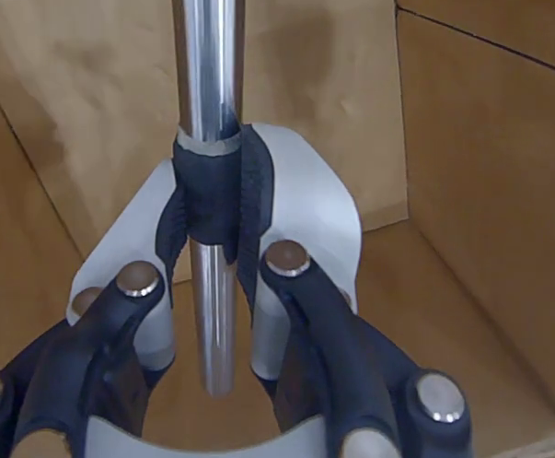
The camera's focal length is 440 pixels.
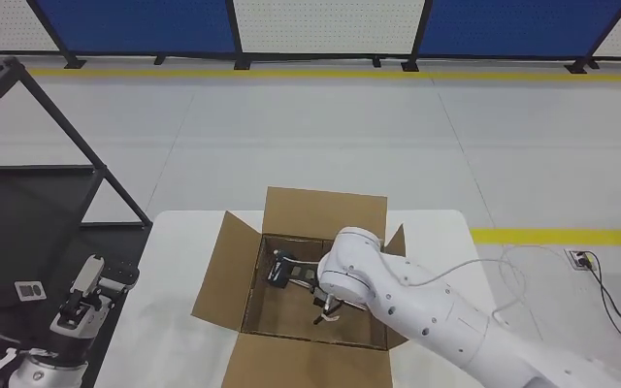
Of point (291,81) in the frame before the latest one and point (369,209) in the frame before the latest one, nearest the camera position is point (291,81) in the frame before the latest one.
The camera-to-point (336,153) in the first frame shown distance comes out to 280 mm.
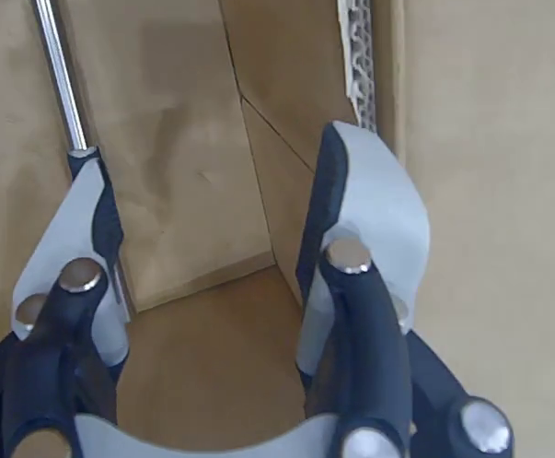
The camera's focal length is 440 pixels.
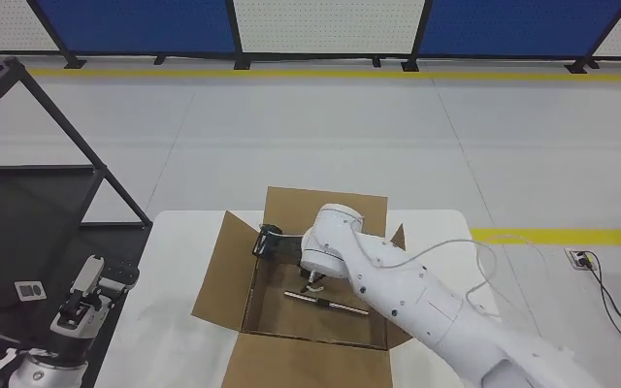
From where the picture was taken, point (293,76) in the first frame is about 243 mm away.
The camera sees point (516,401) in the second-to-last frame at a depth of 188 mm.
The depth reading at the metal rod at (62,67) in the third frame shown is 211 mm.
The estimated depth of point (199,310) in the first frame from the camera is 149 mm.
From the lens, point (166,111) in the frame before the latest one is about 258 mm away.
